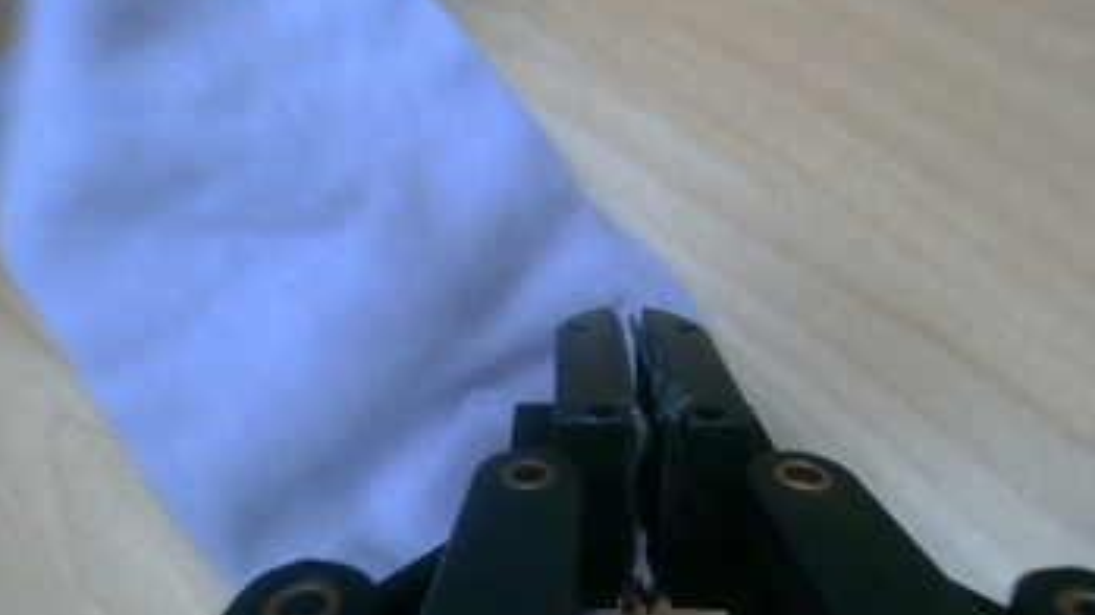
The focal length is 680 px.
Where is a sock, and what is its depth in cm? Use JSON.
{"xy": [305, 243], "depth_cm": 11.3}
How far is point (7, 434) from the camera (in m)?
0.126
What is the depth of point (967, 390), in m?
0.125
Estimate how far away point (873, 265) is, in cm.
13.5
